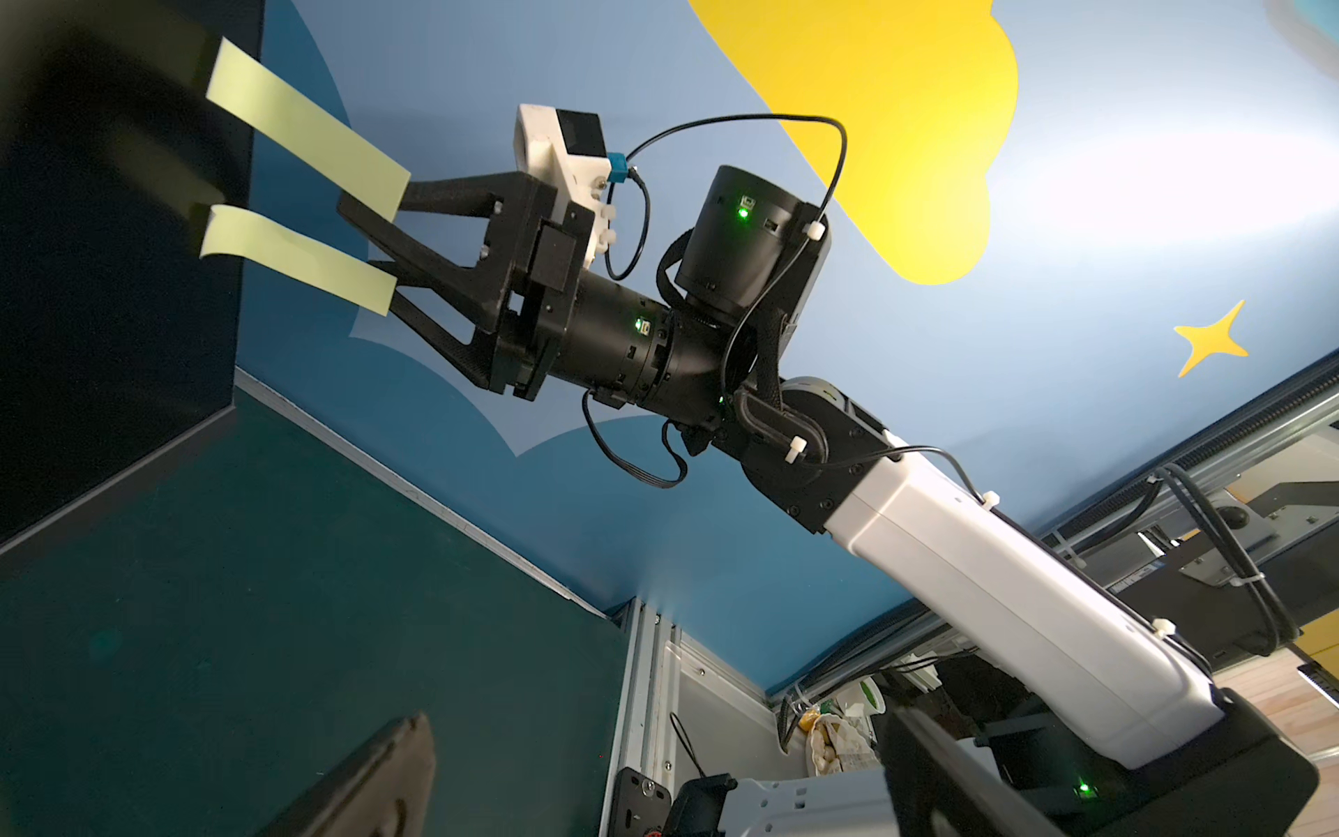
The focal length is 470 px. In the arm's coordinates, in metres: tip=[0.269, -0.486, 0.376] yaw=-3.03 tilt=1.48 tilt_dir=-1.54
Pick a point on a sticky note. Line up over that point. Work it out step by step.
Sticky note: at (244, 234)
Spot straight below the gripper: below the image
Error right in the image ≈ -0.163 m
Error up in the image ≈ 0.146 m
Image right, in the arm's axes = (cos(yaw), sin(yaw)) = (cos(-3.03), sin(-3.03)) = (-0.994, -0.111)
Image up, in the arm's axes = (-sin(yaw), cos(yaw)) = (0.111, -0.994)
Move = error right · image right + error up · image up = -0.163 · (-0.994, -0.111) + 0.146 · (0.111, -0.994) = (0.178, -0.127) m
Target = tip + move = (0.269, -0.486) + (0.178, -0.127) = (0.447, -0.613) m
Length of the move = √(0.178² + (-0.127)²) = 0.219 m
Lined up to begin with (within 0.02 m)? 0.219 ≥ 0.02, so no
